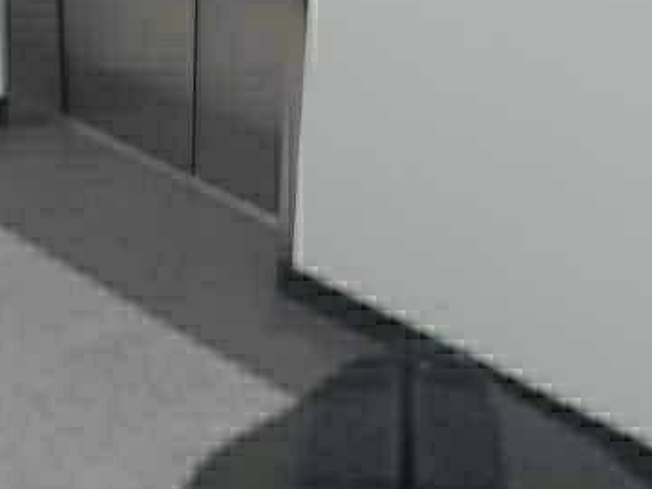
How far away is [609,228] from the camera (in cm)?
196.4

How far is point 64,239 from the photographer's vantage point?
2746mm

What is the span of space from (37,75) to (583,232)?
6.017 feet

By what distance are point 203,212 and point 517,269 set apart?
1032 millimetres

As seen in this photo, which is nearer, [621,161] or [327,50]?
[621,161]

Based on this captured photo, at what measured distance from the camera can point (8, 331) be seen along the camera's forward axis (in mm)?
2230

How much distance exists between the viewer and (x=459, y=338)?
2225 millimetres

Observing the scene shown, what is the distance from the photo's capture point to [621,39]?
6.135ft

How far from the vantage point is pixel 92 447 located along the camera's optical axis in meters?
1.911

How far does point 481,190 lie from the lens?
2.132 m

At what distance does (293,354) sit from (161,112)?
1.017m

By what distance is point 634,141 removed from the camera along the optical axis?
1.895 metres

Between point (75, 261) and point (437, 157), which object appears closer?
point (437, 157)

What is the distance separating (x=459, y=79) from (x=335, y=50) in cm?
29.1

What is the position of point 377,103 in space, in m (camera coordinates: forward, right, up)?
(2.255, 0.095, 0.261)

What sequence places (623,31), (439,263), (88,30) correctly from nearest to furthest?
(623,31) → (439,263) → (88,30)

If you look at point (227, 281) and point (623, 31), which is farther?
point (227, 281)

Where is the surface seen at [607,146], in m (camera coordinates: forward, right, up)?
(1.932, 0.451, 0.158)

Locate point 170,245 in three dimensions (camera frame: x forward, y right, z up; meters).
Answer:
(2.749, -0.345, -0.003)

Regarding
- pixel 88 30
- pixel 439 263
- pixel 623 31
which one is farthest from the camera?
pixel 88 30

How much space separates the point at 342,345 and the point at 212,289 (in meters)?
0.343

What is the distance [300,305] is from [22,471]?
2.685ft

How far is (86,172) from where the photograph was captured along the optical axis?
3091mm
